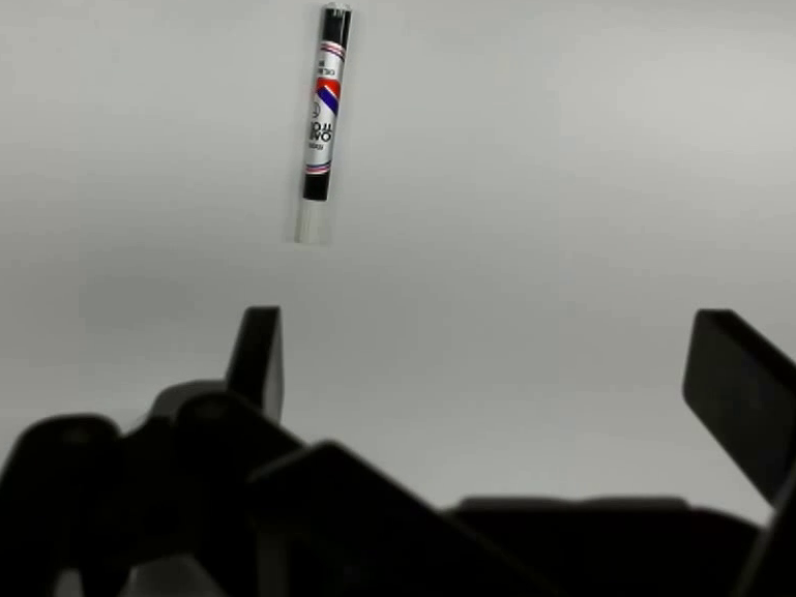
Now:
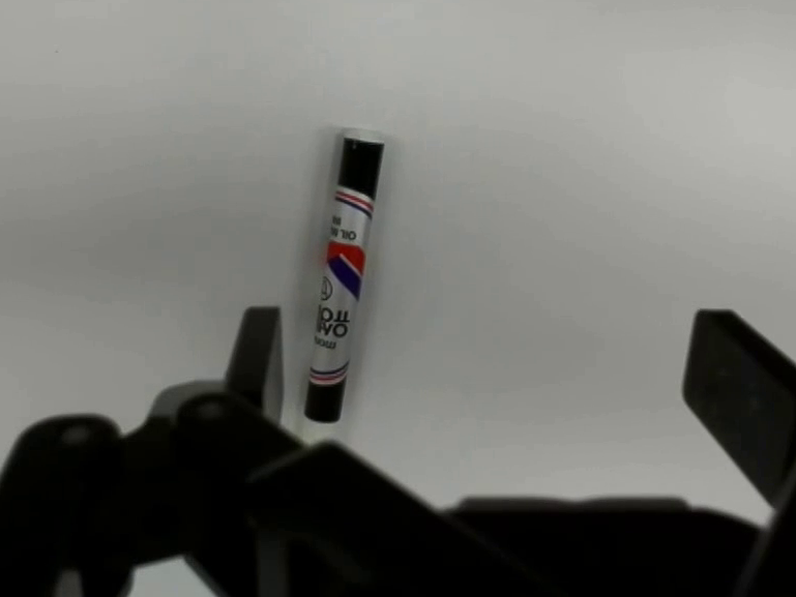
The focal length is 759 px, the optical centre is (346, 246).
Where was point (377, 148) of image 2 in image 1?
[347, 15]
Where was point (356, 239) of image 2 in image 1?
[335, 76]
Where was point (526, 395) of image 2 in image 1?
[450, 192]
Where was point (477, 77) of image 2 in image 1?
out of view
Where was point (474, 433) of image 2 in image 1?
[416, 217]
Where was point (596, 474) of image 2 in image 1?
[500, 249]
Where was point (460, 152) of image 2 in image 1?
[401, 21]
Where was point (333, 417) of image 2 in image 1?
[323, 198]
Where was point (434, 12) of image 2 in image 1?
out of view
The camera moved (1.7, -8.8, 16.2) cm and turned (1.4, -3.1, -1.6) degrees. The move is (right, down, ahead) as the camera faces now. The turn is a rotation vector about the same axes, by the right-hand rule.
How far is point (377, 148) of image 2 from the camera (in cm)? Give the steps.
Same point in image 1: (347, 15)
Lens distortion: small
Without the rotation = (347, 15) rotated by (-1.4, 3.1, 1.6) degrees = (394, 35)
Parallax in y = 35 - 148 = -113 px
Pixels from centre = 35 - 246 = -211 px
Depth = (focal length × move down - pixels from centre × move ahead) / parallax = (759 × (-8.8) - (-211) × 16.2) / (-113) = (-6679.2 - (-3418.2)) / (-113) = -3261 / (-113) = 28.9 cm
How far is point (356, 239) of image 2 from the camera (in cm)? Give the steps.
Same point in image 1: (335, 76)
Lens distortion: small
Without the rotation = (335, 76) rotated by (-1.4, 3.1, 1.6) degrees = (381, 96)
Parallax in y = 96 - 239 = -143 px
Pixels from centre = 96 - 246 = -150 px
Depth = (focal length × move down - pixels from centre × move ahead) / parallax = (759 × (-8.8) - (-150) × 16.2) / (-143) = (-6679.2 - (-2430)) / (-143) = -4249.2 / (-143) = 29.7 cm
